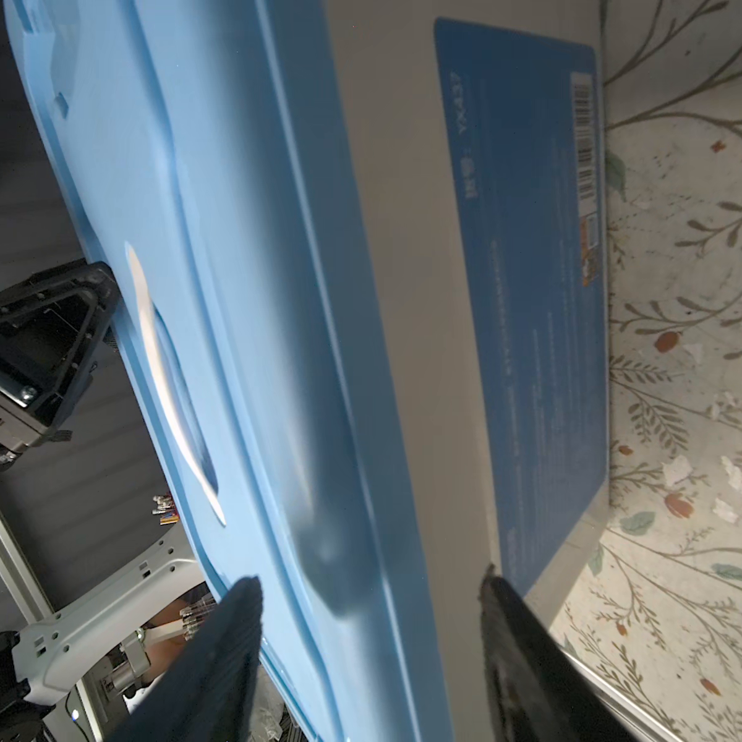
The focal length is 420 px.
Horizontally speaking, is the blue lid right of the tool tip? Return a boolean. false
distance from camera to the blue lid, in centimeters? About 6.9 cm from the camera.
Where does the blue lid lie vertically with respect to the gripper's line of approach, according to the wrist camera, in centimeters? Offset is 9.3 cm up.
